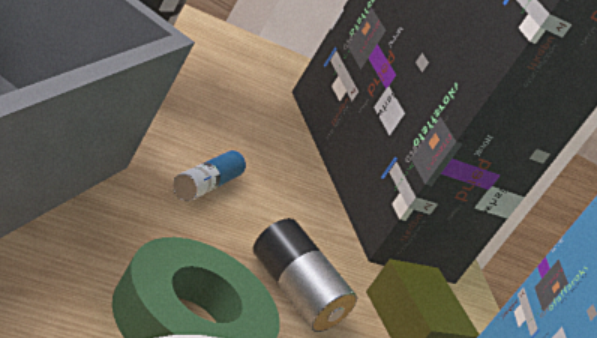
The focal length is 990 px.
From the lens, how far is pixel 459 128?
0.492 m

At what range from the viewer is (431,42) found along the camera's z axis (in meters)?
0.532

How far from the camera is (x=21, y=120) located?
0.342 metres

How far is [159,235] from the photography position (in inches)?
17.82

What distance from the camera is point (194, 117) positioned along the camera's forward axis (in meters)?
0.558

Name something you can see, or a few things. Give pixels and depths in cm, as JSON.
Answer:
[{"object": "block", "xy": [422, 314], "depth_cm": 46.8}, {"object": "battery", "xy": [305, 274], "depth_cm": 44.9}]

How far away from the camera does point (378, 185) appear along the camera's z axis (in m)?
0.539
